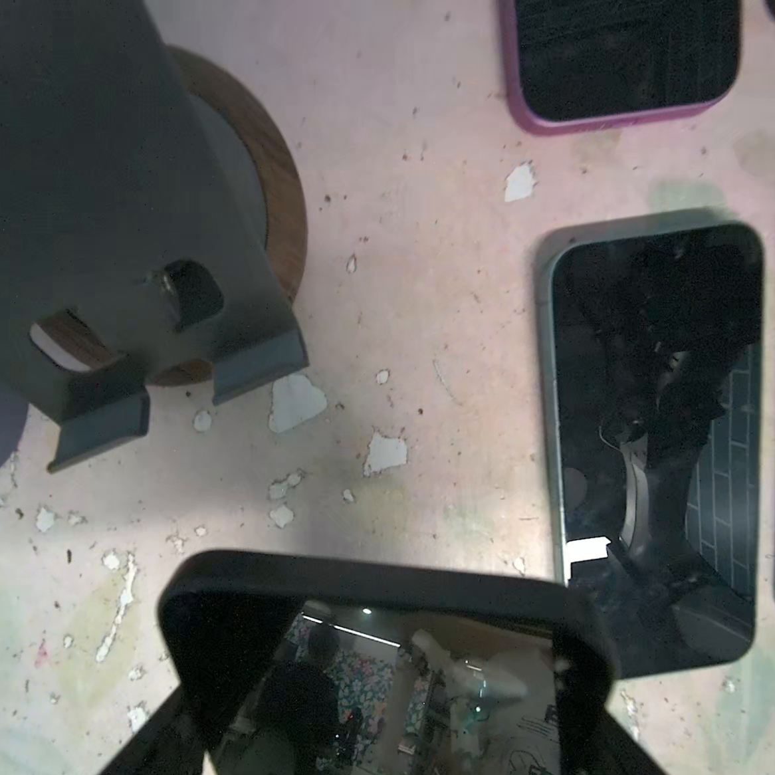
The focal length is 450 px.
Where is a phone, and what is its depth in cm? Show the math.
Position in the image: (603, 62)
Opposite edges: (505, 67), (738, 67)
Apparent size = 738 − 505 = 233 px
Actual size ≈ 7.4 cm
Depth = focal length × actual size ÷ apparent size = 450 × 7.4 ÷ 233 = 14.3 cm
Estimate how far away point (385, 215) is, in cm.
14.7
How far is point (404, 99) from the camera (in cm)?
14.2
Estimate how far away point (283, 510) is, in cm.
15.9
